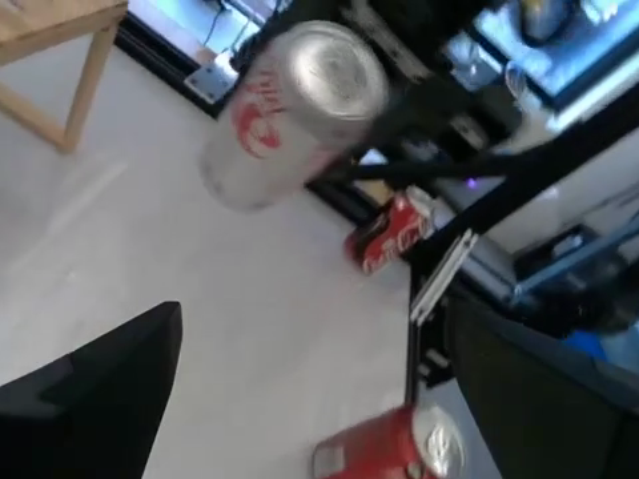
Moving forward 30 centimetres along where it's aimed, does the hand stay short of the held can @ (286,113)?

No.

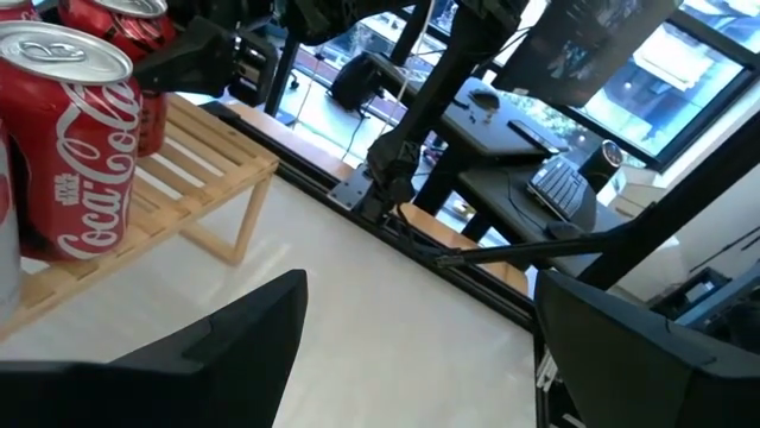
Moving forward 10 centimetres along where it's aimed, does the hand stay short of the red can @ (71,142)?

No.

